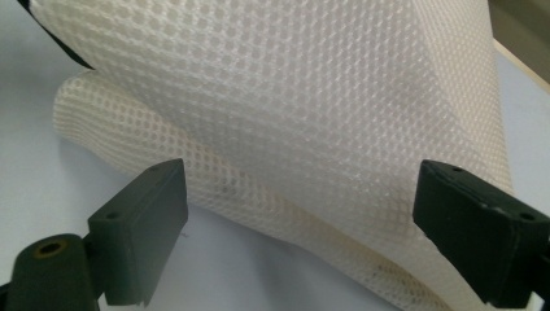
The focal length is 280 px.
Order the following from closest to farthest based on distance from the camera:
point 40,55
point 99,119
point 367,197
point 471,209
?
1. point 471,209
2. point 367,197
3. point 99,119
4. point 40,55

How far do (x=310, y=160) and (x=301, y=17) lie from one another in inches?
2.07

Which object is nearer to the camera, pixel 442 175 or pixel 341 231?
pixel 442 175

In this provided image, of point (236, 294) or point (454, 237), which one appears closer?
point (454, 237)

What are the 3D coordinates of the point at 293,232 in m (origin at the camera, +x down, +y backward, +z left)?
(0.040, -0.145, -0.010)

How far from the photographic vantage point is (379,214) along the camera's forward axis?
10.8 centimetres

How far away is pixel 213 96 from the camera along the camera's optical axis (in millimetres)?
90

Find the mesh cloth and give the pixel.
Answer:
(292, 109)

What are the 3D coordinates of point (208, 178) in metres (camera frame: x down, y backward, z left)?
(0.011, -0.131, 0.031)

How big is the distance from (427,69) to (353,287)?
12.4cm

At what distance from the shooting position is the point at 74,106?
147mm

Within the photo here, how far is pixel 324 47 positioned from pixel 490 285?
8.3 centimetres

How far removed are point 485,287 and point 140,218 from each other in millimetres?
87

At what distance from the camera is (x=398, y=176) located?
4.31 inches

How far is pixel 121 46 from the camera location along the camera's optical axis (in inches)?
3.37

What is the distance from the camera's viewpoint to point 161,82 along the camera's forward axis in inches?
3.49

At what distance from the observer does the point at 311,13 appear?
3.77 inches

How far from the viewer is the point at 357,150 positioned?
0.333ft

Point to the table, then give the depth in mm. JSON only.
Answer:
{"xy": [57, 188], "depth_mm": 158}
